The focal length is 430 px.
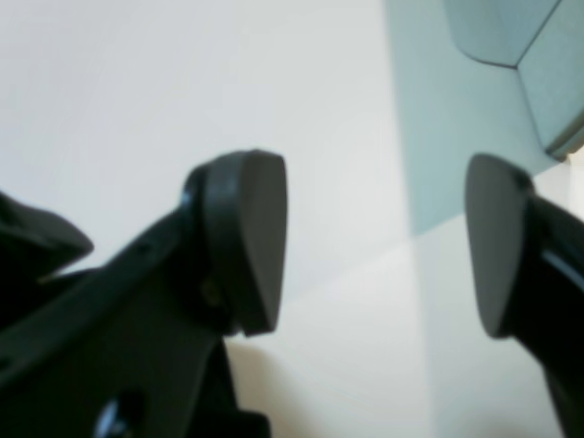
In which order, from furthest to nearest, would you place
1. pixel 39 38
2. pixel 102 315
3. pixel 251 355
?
pixel 39 38, pixel 251 355, pixel 102 315

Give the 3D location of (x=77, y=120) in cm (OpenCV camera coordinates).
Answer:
(-12.6, -5.9, 28.8)

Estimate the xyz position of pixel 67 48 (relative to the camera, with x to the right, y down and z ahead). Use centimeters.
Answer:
(-14.4, -11.3, 31.6)

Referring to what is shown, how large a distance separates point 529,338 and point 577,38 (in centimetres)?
31.2

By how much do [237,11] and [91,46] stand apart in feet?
0.362

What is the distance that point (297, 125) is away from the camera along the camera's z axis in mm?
307

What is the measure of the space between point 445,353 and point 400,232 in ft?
0.263

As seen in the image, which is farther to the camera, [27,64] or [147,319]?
[27,64]

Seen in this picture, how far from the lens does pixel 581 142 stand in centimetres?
30.4

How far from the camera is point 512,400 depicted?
23.1 cm

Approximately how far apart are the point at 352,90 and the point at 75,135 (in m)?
0.186

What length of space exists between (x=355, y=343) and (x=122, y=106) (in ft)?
0.680

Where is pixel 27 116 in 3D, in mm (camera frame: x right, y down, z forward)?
(-152, -60, 286)

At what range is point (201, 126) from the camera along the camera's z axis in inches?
11.70

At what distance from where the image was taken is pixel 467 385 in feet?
0.762

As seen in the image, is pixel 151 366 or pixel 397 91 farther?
pixel 397 91

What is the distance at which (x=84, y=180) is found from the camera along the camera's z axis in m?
0.269

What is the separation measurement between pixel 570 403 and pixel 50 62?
338 mm

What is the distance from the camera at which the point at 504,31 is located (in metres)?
0.386

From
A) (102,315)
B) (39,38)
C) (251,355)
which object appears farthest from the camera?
(39,38)

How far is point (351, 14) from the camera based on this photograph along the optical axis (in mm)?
376

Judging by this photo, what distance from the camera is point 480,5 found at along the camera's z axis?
0.409 meters
